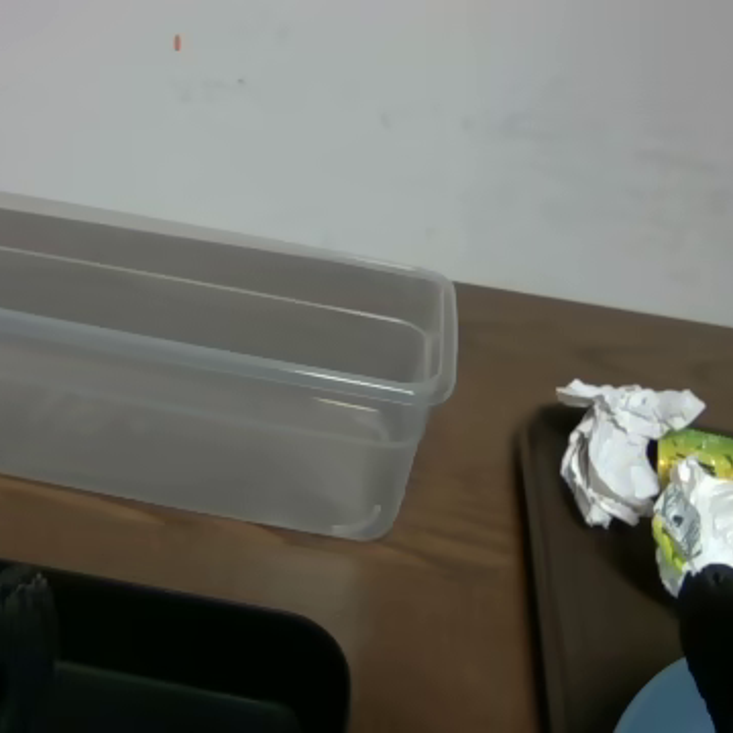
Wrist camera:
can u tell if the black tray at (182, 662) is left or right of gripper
left
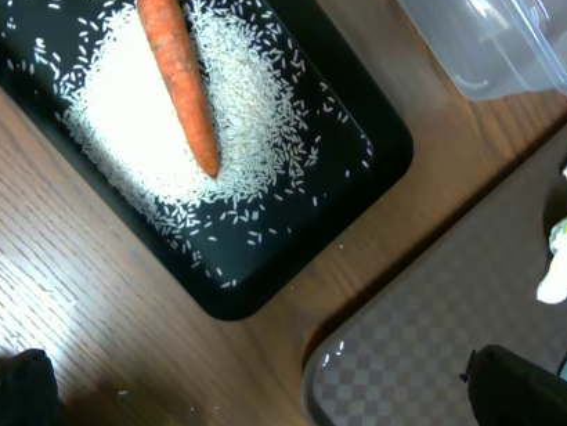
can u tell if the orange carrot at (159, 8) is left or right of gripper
left
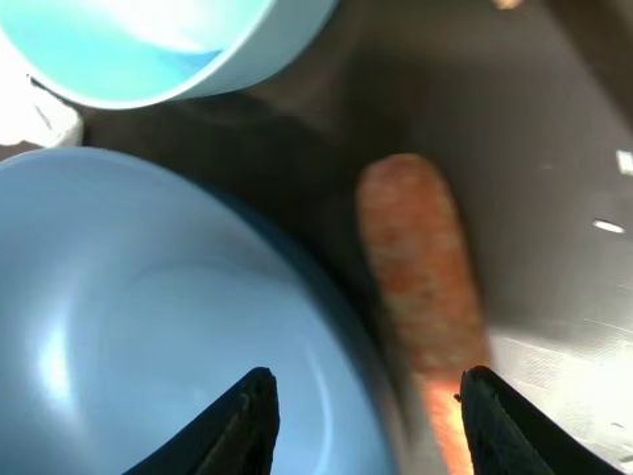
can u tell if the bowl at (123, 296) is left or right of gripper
left
